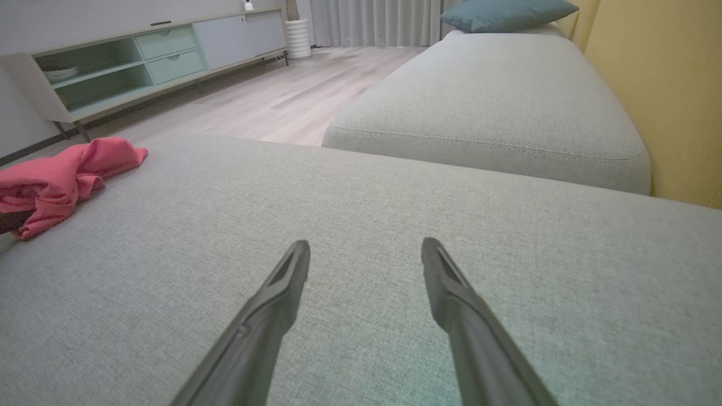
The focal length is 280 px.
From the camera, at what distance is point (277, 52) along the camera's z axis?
104.88 inches

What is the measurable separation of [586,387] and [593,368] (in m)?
0.011

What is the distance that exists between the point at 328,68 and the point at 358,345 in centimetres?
289.7

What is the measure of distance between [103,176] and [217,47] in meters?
2.337

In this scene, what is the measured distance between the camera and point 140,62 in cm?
169.6

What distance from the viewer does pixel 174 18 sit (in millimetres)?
2086

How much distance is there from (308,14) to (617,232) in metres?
4.225

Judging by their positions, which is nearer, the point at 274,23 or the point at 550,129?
the point at 550,129

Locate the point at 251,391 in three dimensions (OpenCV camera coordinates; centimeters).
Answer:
(-2.4, 3.6, 6.0)

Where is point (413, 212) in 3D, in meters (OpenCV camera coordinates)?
(0.043, -0.011, 0.232)

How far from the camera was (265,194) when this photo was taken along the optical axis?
27.4cm

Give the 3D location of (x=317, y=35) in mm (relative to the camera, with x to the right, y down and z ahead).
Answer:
(-573, -2509, 3603)

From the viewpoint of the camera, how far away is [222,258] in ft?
0.681

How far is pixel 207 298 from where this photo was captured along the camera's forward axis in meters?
0.181

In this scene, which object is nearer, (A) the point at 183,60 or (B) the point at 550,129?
(B) the point at 550,129

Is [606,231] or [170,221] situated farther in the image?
[170,221]

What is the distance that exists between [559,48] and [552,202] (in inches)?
36.95

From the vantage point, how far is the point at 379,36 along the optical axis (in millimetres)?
3297

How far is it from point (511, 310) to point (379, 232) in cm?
10.1

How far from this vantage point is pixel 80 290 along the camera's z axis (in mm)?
198

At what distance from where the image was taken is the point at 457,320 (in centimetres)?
7.6

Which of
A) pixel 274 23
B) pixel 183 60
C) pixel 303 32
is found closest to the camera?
pixel 183 60

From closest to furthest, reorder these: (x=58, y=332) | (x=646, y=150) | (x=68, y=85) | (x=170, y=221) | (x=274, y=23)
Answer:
(x=58, y=332)
(x=170, y=221)
(x=646, y=150)
(x=68, y=85)
(x=274, y=23)
